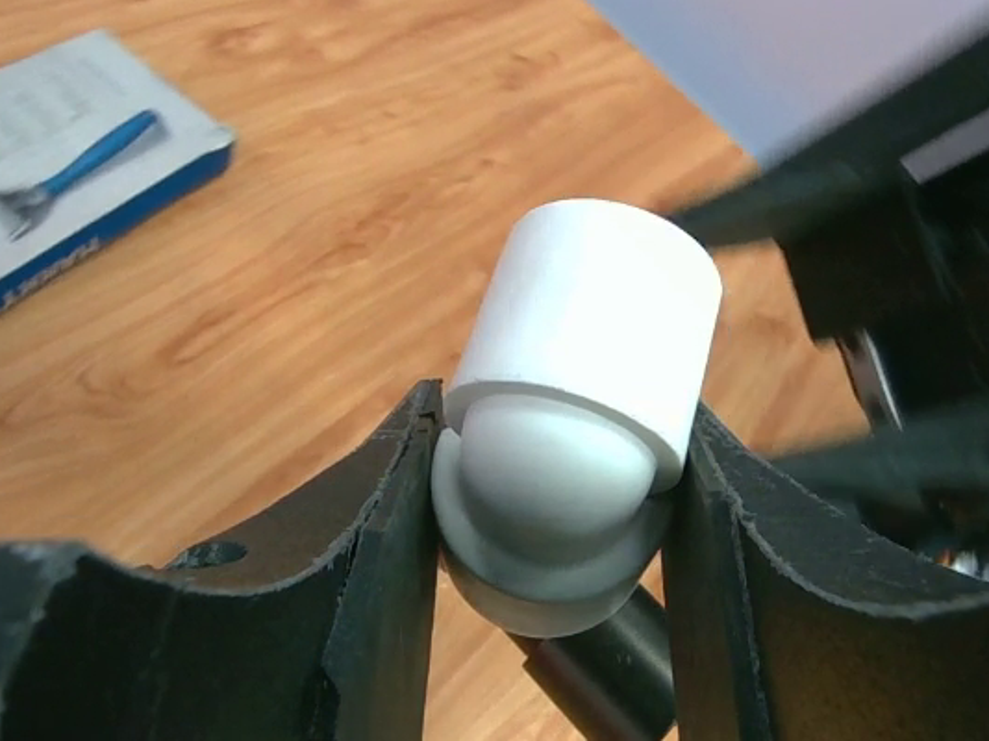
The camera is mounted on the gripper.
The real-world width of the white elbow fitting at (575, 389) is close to 3 centimetres.
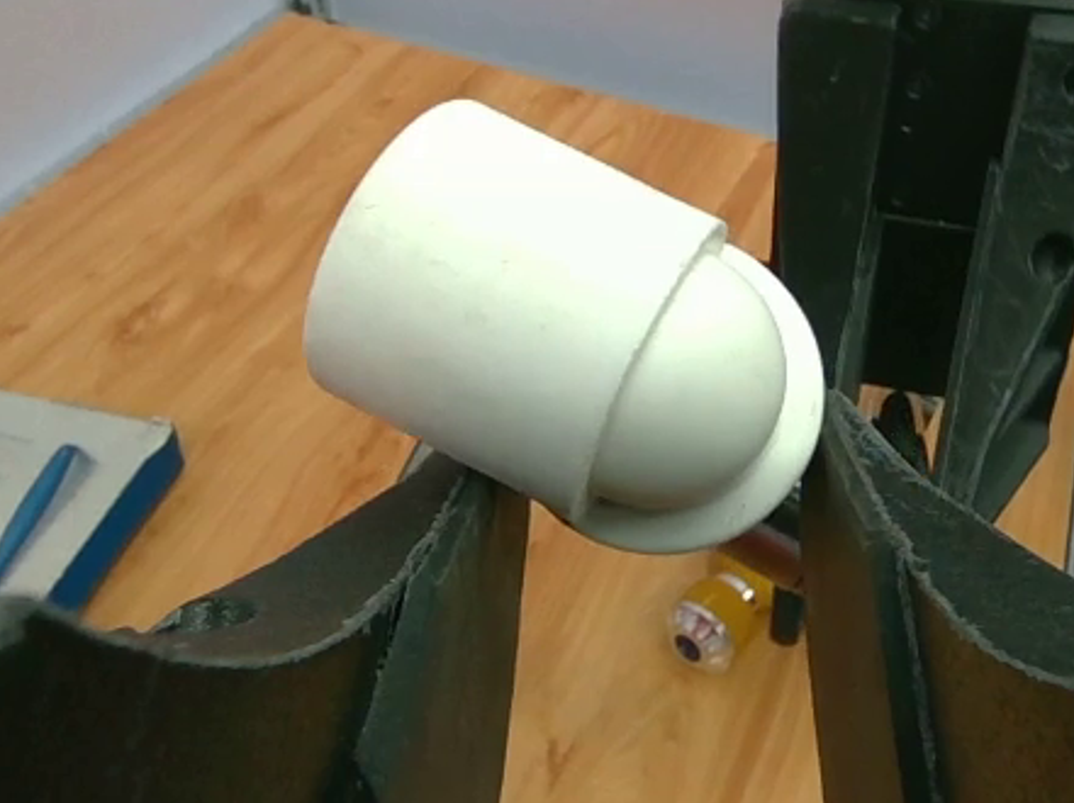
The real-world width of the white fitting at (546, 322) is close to 4 centimetres.
